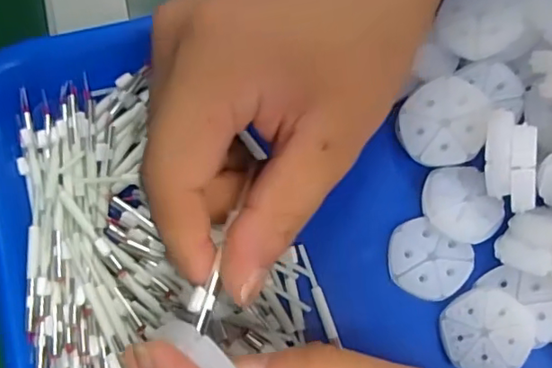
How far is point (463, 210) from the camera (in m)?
0.259
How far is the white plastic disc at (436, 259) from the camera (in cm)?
26.3
